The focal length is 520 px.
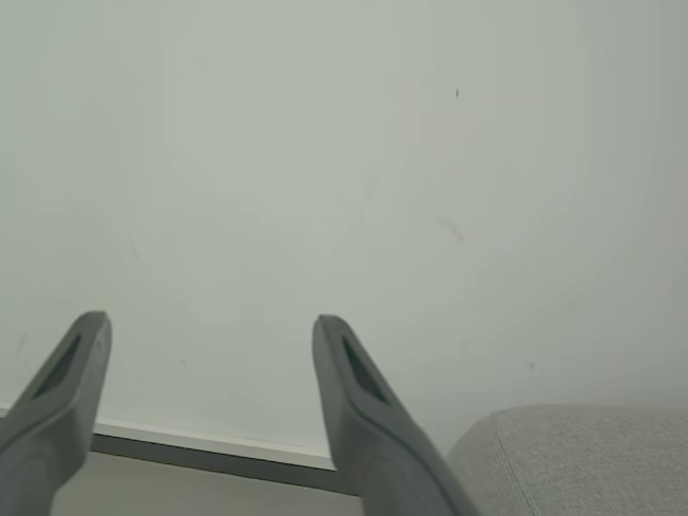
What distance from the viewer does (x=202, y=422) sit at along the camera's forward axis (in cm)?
78.2

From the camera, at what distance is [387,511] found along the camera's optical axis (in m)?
0.076

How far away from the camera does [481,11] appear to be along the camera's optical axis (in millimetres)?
631

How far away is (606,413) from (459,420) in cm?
31.0

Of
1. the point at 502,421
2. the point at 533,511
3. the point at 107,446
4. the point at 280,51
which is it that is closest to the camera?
the point at 533,511

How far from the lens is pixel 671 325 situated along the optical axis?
740mm

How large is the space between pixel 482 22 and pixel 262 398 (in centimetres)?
56.2

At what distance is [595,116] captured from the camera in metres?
0.665

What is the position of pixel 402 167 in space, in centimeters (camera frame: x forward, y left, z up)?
(67.7, -6.7, 11.0)

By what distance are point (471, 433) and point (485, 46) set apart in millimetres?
422

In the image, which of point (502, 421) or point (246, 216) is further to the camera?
point (246, 216)

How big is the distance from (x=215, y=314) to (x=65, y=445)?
2.203ft

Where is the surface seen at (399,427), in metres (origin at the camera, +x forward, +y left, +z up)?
(0.084, -0.009, -0.027)

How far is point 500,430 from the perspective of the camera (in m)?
0.485

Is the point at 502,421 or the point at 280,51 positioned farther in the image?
the point at 280,51

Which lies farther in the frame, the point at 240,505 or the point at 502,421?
the point at 240,505

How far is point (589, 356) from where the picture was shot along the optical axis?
752 mm

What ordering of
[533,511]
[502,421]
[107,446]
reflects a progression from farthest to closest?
1. [107,446]
2. [502,421]
3. [533,511]

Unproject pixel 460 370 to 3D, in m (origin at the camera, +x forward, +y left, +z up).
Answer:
(0.759, -0.156, -0.158)

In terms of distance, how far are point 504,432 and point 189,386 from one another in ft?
1.551

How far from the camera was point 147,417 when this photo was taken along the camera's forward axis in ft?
2.555

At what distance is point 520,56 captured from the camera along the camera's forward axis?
0.645 metres

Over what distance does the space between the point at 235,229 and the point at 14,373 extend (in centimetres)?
46.3
